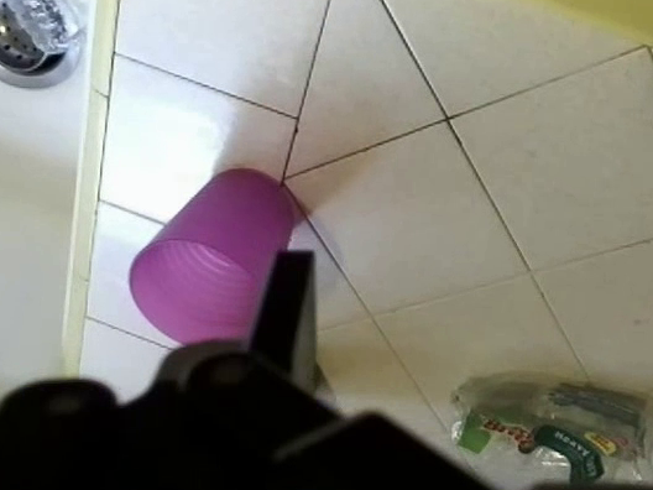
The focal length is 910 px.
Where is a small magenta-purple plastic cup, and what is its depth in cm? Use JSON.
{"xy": [203, 266], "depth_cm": 45.9}
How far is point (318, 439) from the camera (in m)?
0.10
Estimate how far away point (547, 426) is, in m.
0.56
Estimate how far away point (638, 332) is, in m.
0.53
